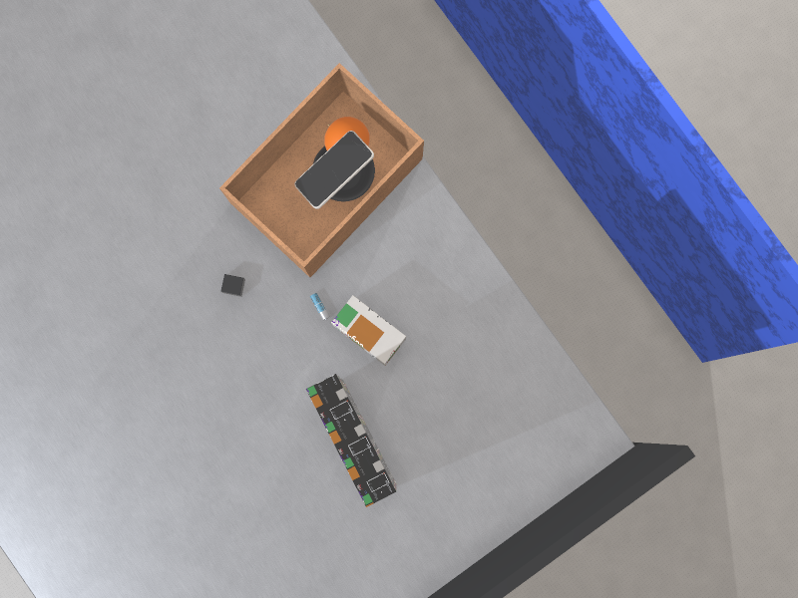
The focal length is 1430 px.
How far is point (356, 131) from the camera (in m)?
2.511
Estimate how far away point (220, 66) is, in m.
2.637
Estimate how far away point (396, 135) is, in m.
2.576
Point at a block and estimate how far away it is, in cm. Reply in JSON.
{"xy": [232, 285], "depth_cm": 257.0}
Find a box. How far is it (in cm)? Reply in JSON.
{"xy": [368, 330], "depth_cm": 251.5}
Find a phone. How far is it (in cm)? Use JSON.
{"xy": [334, 169], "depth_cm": 248.9}
